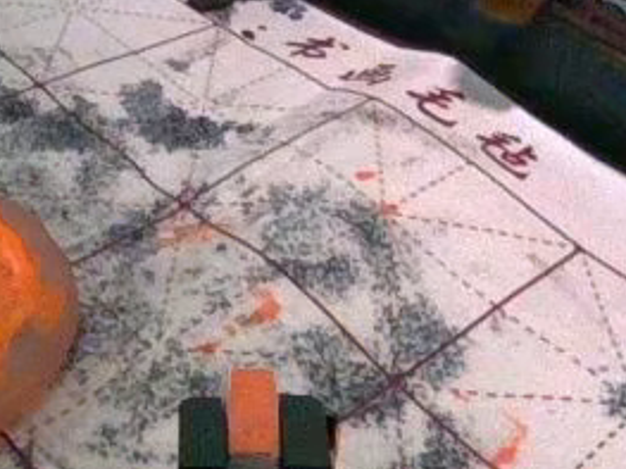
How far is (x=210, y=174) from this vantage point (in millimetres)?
343

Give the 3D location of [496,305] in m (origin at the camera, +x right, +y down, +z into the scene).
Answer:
(0.057, 0.022, 0.310)

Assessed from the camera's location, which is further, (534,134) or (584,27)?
(534,134)

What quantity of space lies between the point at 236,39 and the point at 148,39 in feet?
0.13

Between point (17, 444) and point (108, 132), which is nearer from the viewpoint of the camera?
point (17, 444)

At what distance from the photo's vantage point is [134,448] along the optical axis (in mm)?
252

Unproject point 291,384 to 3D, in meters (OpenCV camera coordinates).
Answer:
(-0.007, 0.042, 0.273)

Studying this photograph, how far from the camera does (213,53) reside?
0.41m

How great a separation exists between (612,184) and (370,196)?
3.85 inches

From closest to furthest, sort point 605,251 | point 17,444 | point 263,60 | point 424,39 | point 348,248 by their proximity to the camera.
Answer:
point 17,444 → point 348,248 → point 605,251 → point 263,60 → point 424,39

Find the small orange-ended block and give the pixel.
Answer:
(253, 422)

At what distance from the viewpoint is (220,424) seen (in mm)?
153

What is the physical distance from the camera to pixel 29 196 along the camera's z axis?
32.6cm

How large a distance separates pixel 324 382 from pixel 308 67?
0.18m

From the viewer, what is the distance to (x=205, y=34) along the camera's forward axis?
0.43 meters

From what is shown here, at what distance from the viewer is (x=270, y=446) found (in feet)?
0.50

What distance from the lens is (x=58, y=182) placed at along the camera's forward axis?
33.4 centimetres

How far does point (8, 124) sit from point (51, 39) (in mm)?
69
